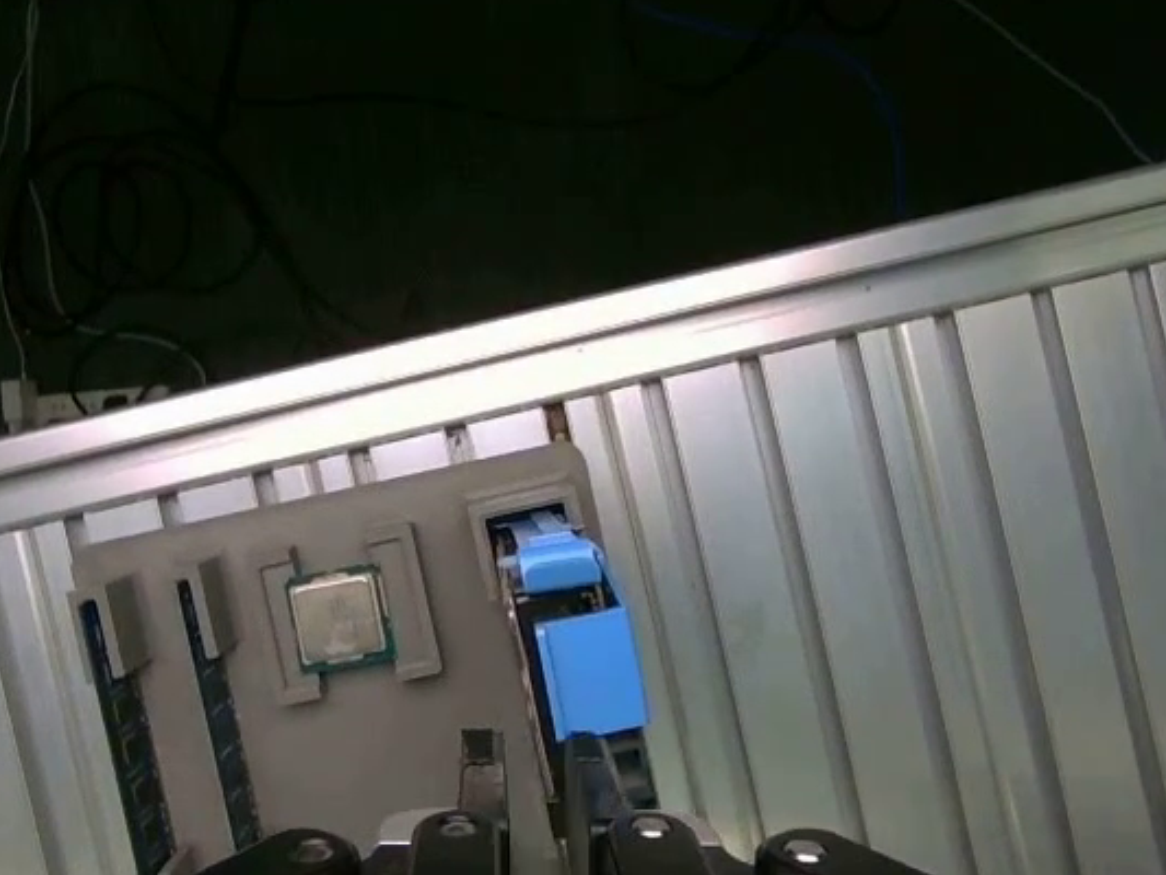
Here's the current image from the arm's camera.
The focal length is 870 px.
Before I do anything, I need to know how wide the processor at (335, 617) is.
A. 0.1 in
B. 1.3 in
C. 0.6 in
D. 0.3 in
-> B
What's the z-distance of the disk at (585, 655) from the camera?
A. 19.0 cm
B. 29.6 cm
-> A
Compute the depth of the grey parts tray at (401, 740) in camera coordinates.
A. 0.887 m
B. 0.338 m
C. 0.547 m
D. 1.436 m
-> B
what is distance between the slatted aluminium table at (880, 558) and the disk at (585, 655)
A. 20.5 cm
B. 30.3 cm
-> A
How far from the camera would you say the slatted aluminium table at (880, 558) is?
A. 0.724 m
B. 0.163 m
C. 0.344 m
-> C
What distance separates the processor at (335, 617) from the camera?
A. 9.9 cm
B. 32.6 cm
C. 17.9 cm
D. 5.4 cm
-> B
